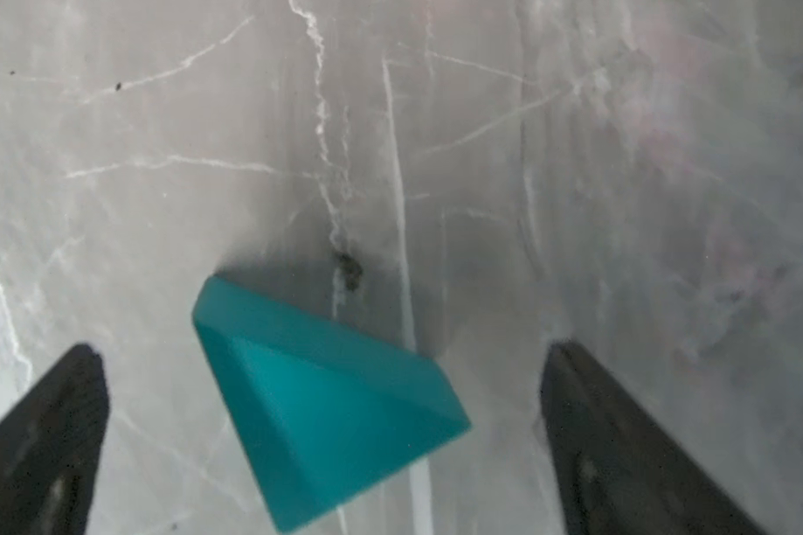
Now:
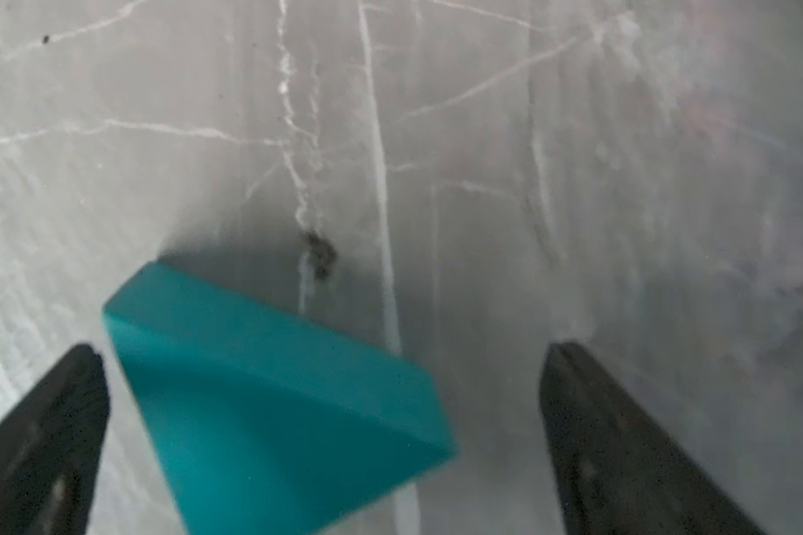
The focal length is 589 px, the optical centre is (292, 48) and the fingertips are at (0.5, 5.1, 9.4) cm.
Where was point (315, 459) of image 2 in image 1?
[359, 433]
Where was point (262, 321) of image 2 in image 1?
[305, 324]
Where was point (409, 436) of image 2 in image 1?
[433, 413]
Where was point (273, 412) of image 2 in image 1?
[326, 399]
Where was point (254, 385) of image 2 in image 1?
[311, 378]
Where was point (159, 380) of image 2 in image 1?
[233, 372]
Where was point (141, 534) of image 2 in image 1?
[200, 506]
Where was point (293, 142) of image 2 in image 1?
[327, 175]
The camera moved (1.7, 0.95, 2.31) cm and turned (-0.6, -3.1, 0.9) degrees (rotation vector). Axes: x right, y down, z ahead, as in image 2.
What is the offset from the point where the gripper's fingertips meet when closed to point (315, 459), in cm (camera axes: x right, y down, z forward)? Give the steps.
Match in image 1: (359, 433)
Lens distortion: small
Without the rotation = (359, 433) rotated by (0.6, 3.1, -0.9) degrees = (397, 426)
Shift in x = 397 - 315 = 82 px
Pixels from centre = 397 - 292 = 105 px
Depth = (focal length * move right - pixels from centre * move ahead) / shift = (589 * 1.7 - 105 * 2.31) / 82 = (1001.3 - 242.55) / 82 = 758.75 / 82 = 9.3 cm
Right of the camera ~ 0.4 cm
Down from the camera ~ 6.0 cm
From the fingertips = (right, down, depth) - fingertips = (0.4, 6.0, 9.3) - (0.5, 5.1, 9.4) = (-0.1, 0.9, -0.1) cm
Between the fingers? yes
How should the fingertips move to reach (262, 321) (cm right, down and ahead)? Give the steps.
Match in image 1: (305, 324)
Lens distortion: small
Without the rotation = (305, 324) rotated by (0.6, 3.1, -0.9) degrees = (341, 317)
Shift in x = 341 - 262 = 79 px
Pixels from centre = 341 - 292 = 49 px
Depth = (focal length * move right - pixels from centre * move ahead) / shift = (589 * 1.7 - 49 * 2.31) / 79 = (1001.3 - 113.19) / 79 = 888.11 / 79 = 11.2 cm
Right of the camera ~ -0.6 cm
Down from the camera ~ 4.8 cm
From the fingertips = (right, down, depth) - fingertips = (-0.6, 4.8, 11.2) - (0.5, 5.1, 9.4) = (-1.1, -0.3, 1.8) cm
Between the fingers? no
